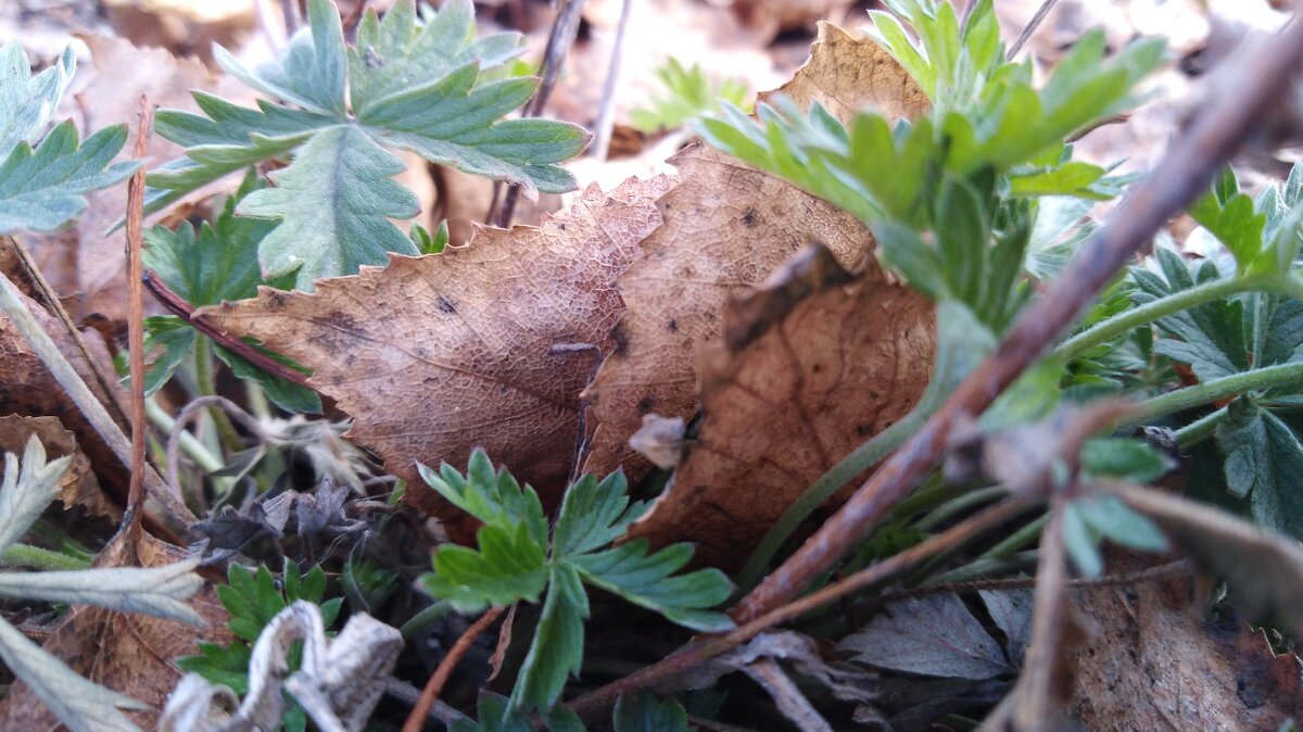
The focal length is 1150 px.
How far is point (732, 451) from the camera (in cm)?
8.5
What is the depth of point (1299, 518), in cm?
9.2
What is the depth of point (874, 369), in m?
0.089
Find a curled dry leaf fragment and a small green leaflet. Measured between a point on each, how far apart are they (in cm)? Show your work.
Curled dry leaf fragment: at (469, 340), depth: about 9.8 cm
Small green leaflet: at (559, 568), depth: about 8.2 cm
Difference across the image: about 1.9 cm
Depth difference = 9.8 - 8.2 = 1.6 cm
Straight-line distance = sqrt(difference across the image^2 + depth difference^2) = sqrt(1.9^2 + 1.6^2) = 2.5 cm
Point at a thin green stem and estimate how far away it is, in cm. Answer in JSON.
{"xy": [1159, 311], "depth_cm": 8.2}
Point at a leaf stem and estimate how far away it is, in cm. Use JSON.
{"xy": [794, 608], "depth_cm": 7.5}
